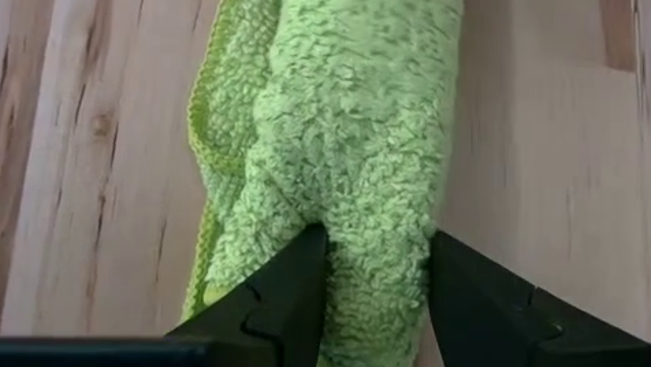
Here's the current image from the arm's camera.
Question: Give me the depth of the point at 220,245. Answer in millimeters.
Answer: 89 mm from the camera.

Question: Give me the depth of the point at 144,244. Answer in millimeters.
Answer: 90 mm from the camera.

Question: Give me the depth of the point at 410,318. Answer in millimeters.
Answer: 91 mm from the camera.

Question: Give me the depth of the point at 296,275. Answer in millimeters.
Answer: 79 mm from the camera.

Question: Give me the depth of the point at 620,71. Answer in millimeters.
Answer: 118 mm from the camera.

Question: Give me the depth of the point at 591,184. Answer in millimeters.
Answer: 113 mm from the camera.

